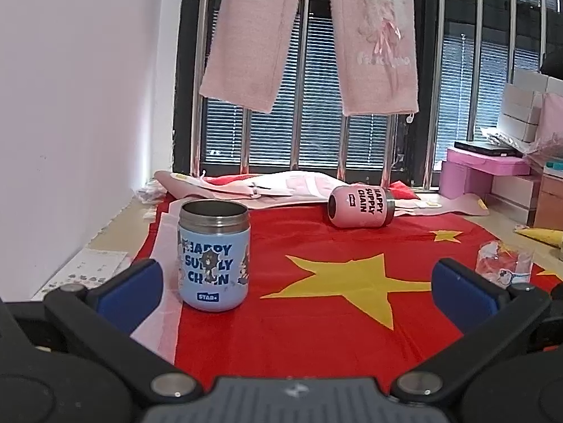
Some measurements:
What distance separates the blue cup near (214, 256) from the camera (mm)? 429
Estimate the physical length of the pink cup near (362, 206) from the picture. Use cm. 13.3
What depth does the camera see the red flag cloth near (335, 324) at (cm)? 43.5
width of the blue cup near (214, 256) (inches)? 3.1
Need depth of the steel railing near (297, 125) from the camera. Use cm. 113.6
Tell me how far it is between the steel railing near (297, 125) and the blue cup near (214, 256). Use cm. 73.8
